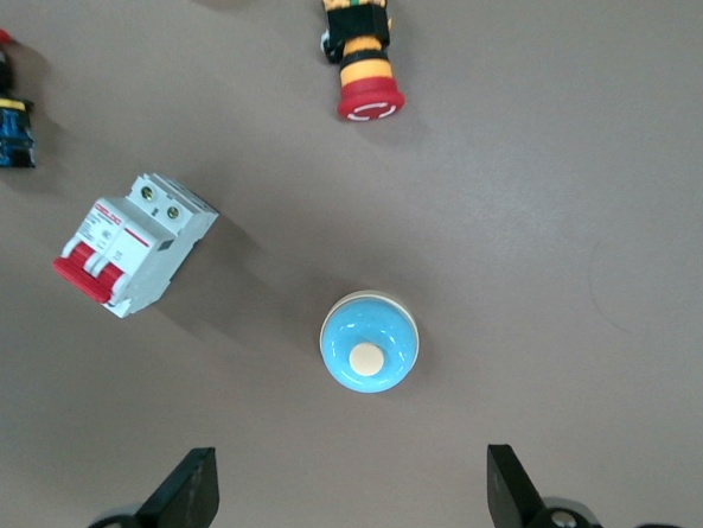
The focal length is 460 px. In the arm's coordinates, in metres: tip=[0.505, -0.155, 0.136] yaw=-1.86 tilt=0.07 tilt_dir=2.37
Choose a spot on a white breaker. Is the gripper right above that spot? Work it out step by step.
White breaker: pixel (125, 254)
Going straight down, the gripper lands at: (367, 359)
Gap right in the picture: about -0.122 m
Gap up in the picture: about 0.063 m
Picture right, in the arm's axes = (cos(yaw), sin(yaw)) = (cos(-1.86), sin(-1.86)) = (-0.285, -0.958)
Picture up, in the arm's axes = (-sin(yaw), cos(yaw)) = (0.958, -0.285)
Move = gap right * picture right + gap up * picture up = -0.122 * (-0.285, -0.958) + 0.063 * (0.958, -0.285) = (0.095, 0.099) m
New position = tip + move = (0.505, -0.155) + (0.095, 0.099) = (0.600, -0.056) m
Distance to move = sqrt(0.095^2 + 0.099^2) = 0.137 m
Lined up (within 0.02 m)? 0.137 >= 0.02, so no
